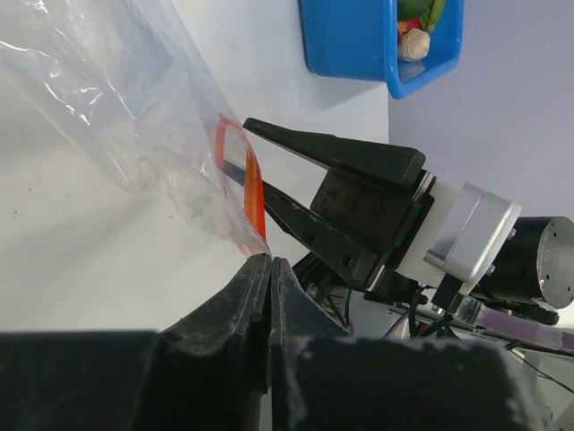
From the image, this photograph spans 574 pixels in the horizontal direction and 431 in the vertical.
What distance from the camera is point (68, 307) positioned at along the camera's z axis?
0.284 meters

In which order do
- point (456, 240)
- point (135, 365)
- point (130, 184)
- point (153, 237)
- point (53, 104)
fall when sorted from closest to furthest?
point (135, 365), point (456, 240), point (53, 104), point (130, 184), point (153, 237)

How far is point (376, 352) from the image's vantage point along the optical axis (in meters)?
0.033

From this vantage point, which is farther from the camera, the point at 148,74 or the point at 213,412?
the point at 148,74

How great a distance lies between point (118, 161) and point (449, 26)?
0.561m

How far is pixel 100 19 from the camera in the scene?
0.257m

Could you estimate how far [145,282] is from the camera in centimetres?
33.9

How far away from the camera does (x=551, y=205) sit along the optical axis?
71.8cm

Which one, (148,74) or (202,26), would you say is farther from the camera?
(202,26)

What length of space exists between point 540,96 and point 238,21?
21.93 inches

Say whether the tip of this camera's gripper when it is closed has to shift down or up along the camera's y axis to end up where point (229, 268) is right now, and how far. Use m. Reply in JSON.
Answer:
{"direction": "down", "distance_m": 0.041}

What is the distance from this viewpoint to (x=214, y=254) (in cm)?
40.7

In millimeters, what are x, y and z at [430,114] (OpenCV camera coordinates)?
(280, -196, 759)

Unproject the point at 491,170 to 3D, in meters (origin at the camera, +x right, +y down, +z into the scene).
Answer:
(0.394, -0.087, 0.747)

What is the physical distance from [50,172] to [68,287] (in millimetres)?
84

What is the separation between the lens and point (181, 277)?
373 mm

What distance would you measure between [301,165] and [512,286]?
32.9cm

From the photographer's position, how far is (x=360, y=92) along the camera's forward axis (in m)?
0.633

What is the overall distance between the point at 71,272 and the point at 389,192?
0.761 feet

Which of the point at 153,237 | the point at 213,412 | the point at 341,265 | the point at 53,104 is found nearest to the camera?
the point at 213,412

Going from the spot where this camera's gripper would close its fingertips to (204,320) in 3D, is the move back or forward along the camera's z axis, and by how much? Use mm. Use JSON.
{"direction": "back", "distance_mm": 63}

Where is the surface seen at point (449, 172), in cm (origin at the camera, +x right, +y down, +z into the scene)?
(32.8, -8.6, 78.5)

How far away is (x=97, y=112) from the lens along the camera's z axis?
266 mm

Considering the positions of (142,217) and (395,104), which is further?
(395,104)

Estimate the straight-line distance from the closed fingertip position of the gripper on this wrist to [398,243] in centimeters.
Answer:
10.7

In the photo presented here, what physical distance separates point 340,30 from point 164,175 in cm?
26.8

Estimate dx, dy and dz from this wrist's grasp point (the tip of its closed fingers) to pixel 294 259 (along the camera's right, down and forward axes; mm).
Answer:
(16, 43, 389)
